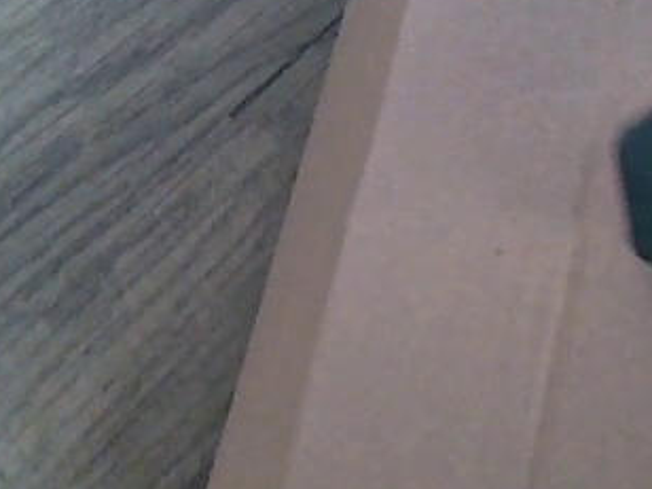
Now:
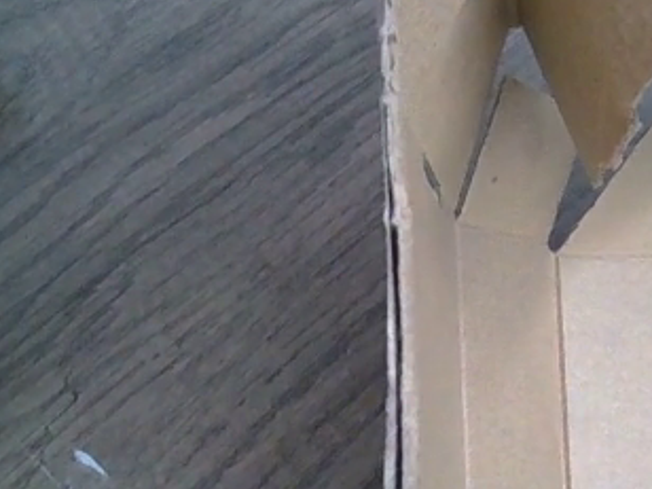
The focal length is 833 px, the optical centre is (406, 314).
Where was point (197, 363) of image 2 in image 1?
out of view
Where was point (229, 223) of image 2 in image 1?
out of view
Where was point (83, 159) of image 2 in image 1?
out of view
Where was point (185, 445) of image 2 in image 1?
out of view
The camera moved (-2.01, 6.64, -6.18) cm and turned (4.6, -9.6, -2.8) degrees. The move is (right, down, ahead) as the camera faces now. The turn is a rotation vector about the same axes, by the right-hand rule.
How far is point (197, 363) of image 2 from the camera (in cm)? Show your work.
Same point in image 1: out of view, so can't triangulate
Depth ~ 25.7 cm
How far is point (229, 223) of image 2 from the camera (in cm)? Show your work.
Same point in image 1: out of view, so can't triangulate
Depth ~ 26.8 cm
